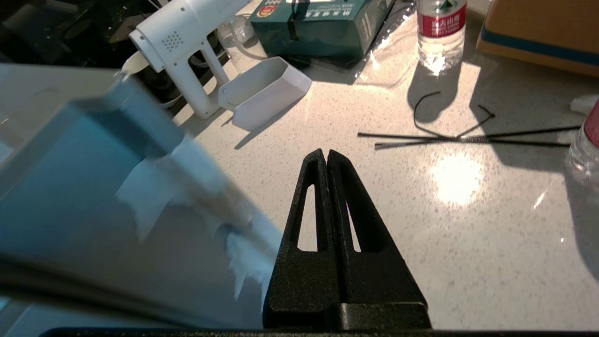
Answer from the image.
1. How far apart are the point at (494, 119) and the point at (239, 306) in real space, point to point? Answer in mm.
413 millimeters
2. How far apart are the point at (226, 164) and the point at (471, 41) in real space, point to point? Answer in mm.
469 millimeters
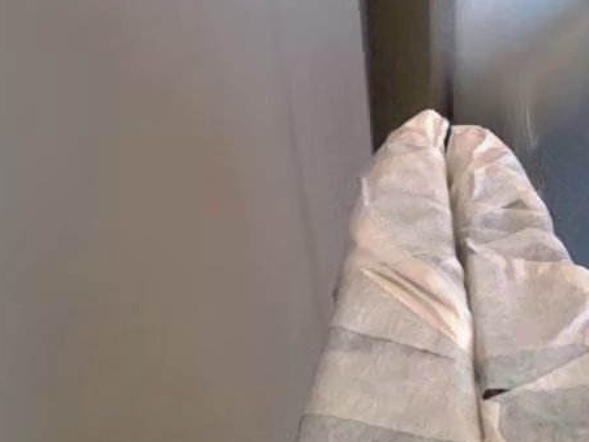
3. How far apart are the point at (472, 43) and the point at (63, 407) in real space, point to point? Answer in mm.
322 millimeters
4. How far apart are the point at (76, 357) and the point at (48, 286) in real space, point to point? Answer in mm.
49 millimeters
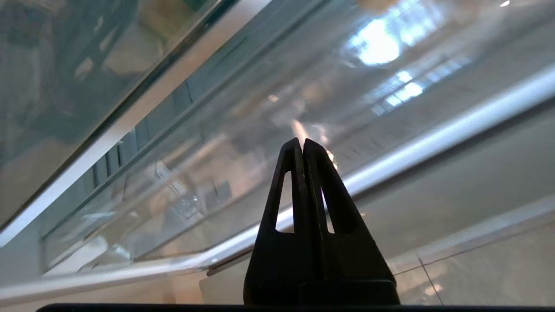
5. How far apart are the point at (510, 249) and the point at (504, 257) in real space, point to point? Answer in mm.
29 millimeters
6. How far apart are the point at (488, 255) and the point at (536, 270) in real space, point to point? Answer in mm.
105 millimeters
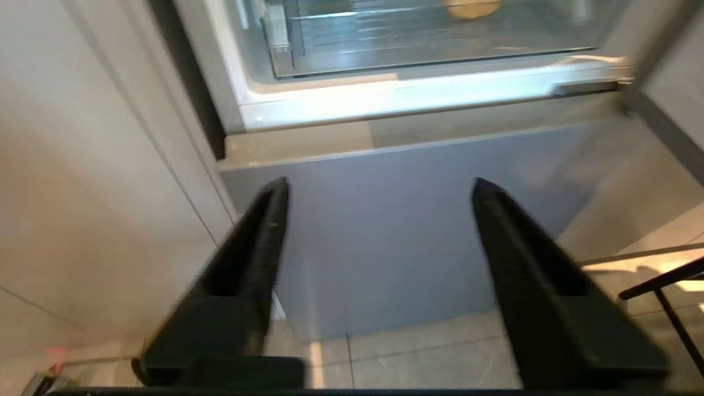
7. How far apart are the point at (445, 370) and the point at (469, 123) in real space, point to point? Answer in mm.
799 millimeters
8. How far apart are the point at (516, 154) and the point at (512, 53) in real space, point to point? Answer in mm.
139 millimeters
